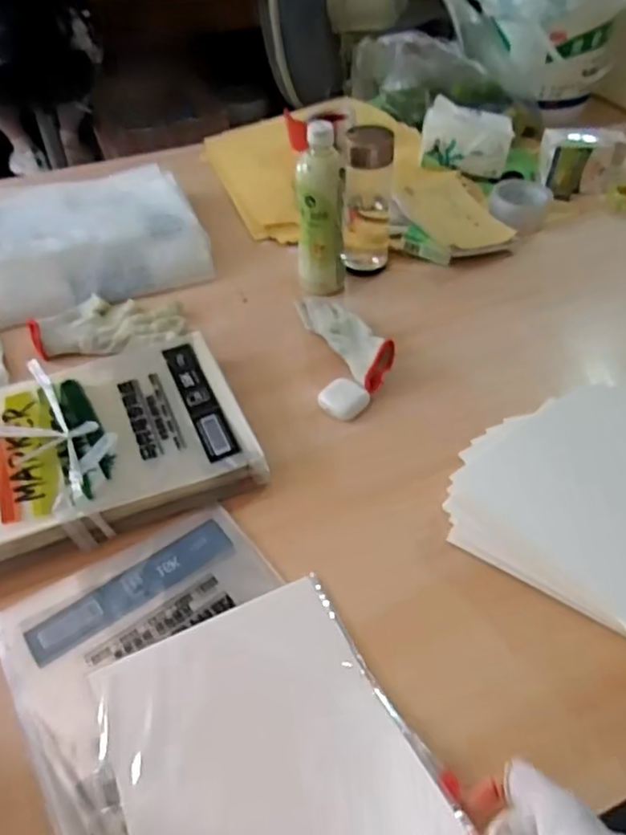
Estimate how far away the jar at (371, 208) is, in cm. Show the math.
Edges: (370, 124), (366, 274)
Actual span ≈ 20.3 cm
Apparent span = √((370 - 366)² + (274 - 124)²) = 150 px
Focal length ≈ 630 px
Distance from the camera = focal length × actual span / apparent span = 630 × 20.3 / 150 = 85.3 cm
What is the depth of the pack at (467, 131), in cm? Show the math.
Edges: (422, 126), (509, 152)
Actual span ≈ 15.1 cm
Apparent span = √((509 - 422)² + (152 - 126)²) = 91 px
Distance from the camera = focal length × actual span / apparent span = 630 × 15.1 / 91 = 104.5 cm
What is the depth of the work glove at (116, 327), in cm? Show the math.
Edges: (32, 342), (181, 305)
Actual span ≈ 19.5 cm
Apparent span = √((181 - 32)² + (342 - 305)²) = 154 px
Distance from the camera = focal length × actual span / apparent span = 630 × 19.5 / 154 = 79.8 cm
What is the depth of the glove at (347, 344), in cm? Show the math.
Edges: (299, 300), (382, 383)
Actual span ≈ 14.2 cm
Apparent span = √((382 - 299)² + (383 - 300)²) = 117 px
Distance from the camera = focal length × actual span / apparent span = 630 × 14.2 / 117 = 76.5 cm
